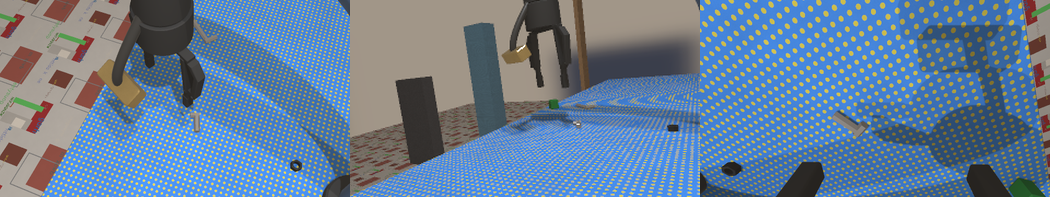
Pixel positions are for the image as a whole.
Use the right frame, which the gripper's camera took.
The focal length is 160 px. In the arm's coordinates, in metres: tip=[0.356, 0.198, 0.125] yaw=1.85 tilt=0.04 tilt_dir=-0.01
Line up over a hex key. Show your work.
Hex key: pixel (850, 124)
Where the gripper would land: (897, 107)
Error right in the picture ~ -0.048 m
Error up in the picture ~ -0.018 m
Picture right, in the arm's axes = (cos(yaw), sin(yaw)) = (cos(1.85), sin(1.85)) = (-0.276, 0.961)
Picture up, in the arm's axes = (-sin(yaw), cos(yaw)) = (-0.961, -0.276)
Move = error right * picture right + error up * picture up = -0.048 * (-0.276, 0.961) + (-0.018) * (-0.961, -0.276) = (0.031, -0.041) m
New position = tip + move = (0.356, 0.198) + (0.031, -0.041) = (0.387, 0.157) m
Distance to move = sqrt(0.031**2 + (-0.041)**2) = 0.051 m
Lined up before moving (within 0.02 m)? 0.051 >= 0.02, so no
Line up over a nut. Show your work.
Nut: pixel (731, 168)
Where the gripper would land: (897, 107)
Error right in the picture ~ -0.205 m
Error up in the picture ~ -0.085 m
Picture right, in the arm's axes = (cos(yaw), sin(yaw)) = (cos(1.85), sin(1.85)) = (-0.276, 0.961)
Picture up, in the arm's axes = (-sin(yaw), cos(yaw)) = (-0.961, -0.276)
Move = error right * picture right + error up * picture up = -0.205 * (-0.276, 0.961) + (-0.085) * (-0.961, -0.276) = (0.138, -0.174) m
New position = tip + move = (0.356, 0.198) + (0.138, -0.174) = (0.494, 0.024) m
Distance to move = sqrt(0.138**2 + (-0.174)**2) = 0.222 m
Lined up before moving (within 0.02 m)? 0.222 >= 0.02, so no
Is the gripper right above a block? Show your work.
Block: pixel (1027, 193)
Where the gripper would land: (897, 107)
Error right in the picture ~ 0.159 m
Error up in the picture ~ -0.103 m
Picture right, in the arm's axes = (cos(yaw), sin(yaw)) = (cos(1.85), sin(1.85)) = (-0.276, 0.961)
Picture up, in the arm's axes = (-sin(yaw), cos(yaw)) = (-0.961, -0.276)
Move = error right * picture right + error up * picture up = 0.159 * (-0.276, 0.961) + (-0.103) * (-0.961, -0.276) = (0.055, 0.181) m
New position = tip + move = (0.356, 0.198) + (0.055, 0.181) = (0.411, 0.379) m
Distance to move = sqrt(0.055**2 + 0.181**2) = 0.189 m
Lined up (within 0.02 m)? 0.189 >= 0.02, so no
